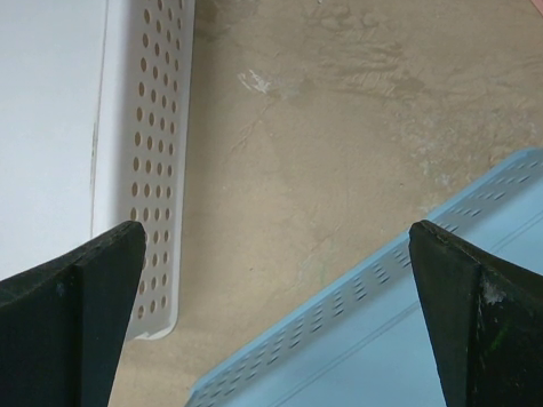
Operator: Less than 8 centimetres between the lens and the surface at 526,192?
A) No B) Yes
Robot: A
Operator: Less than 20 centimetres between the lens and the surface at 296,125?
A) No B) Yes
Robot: A
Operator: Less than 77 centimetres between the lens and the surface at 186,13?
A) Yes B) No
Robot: A
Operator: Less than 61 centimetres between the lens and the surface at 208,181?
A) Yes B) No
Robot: A
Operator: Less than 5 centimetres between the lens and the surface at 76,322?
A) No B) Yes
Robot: A
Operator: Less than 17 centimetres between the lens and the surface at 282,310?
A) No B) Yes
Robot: A
